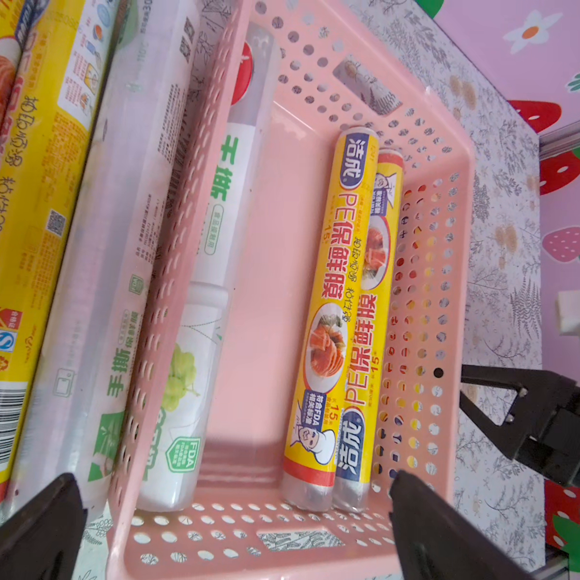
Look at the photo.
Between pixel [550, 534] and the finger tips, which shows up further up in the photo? The finger tips.
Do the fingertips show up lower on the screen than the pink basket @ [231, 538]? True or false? False.
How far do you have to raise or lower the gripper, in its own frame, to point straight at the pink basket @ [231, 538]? 10.7 cm down.
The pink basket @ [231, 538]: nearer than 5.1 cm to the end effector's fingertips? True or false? False.
